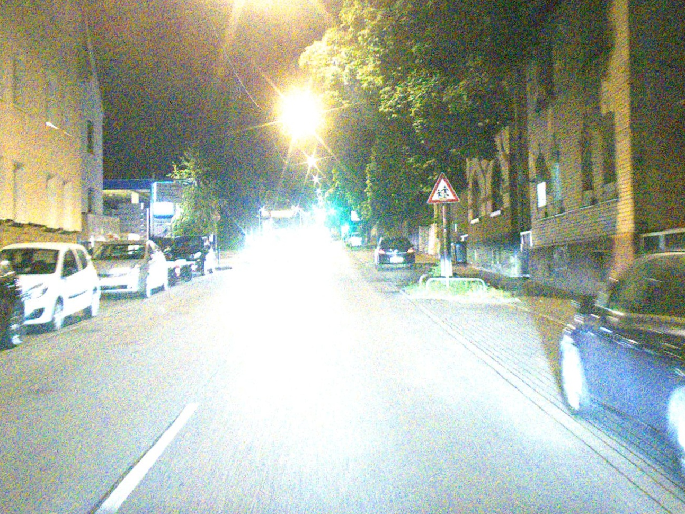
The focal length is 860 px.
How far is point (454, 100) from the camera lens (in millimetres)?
19283

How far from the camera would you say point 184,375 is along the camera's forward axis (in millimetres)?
9865

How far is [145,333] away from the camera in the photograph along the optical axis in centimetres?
1447

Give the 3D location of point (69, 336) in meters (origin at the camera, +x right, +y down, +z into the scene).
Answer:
(-4.57, 1.26, 14.41)

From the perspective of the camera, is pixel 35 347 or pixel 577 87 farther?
pixel 577 87

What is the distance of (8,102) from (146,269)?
588 centimetres

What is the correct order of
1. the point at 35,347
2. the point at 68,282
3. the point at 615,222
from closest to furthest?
1. the point at 35,347
2. the point at 68,282
3. the point at 615,222

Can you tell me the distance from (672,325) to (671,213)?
38.1 feet

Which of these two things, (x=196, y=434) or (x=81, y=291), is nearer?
(x=196, y=434)

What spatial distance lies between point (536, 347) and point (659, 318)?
621cm

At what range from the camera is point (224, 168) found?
223ft

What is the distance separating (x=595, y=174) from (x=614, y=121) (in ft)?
4.32

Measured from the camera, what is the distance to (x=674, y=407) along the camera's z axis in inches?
212

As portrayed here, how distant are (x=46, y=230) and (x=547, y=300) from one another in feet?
51.8

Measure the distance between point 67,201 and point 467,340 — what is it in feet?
65.7

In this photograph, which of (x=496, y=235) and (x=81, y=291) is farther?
(x=496, y=235)

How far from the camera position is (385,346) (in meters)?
12.2

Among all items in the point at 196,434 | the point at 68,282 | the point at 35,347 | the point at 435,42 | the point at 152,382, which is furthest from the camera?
the point at 435,42

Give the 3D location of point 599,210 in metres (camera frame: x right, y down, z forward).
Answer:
(5.84, -1.00, 19.36)

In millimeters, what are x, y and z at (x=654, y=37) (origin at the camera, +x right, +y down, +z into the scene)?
(6225, -4176, 16910)

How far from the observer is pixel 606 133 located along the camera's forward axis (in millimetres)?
18757

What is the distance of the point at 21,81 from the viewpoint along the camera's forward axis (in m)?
24.7

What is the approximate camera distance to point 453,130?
19.7m
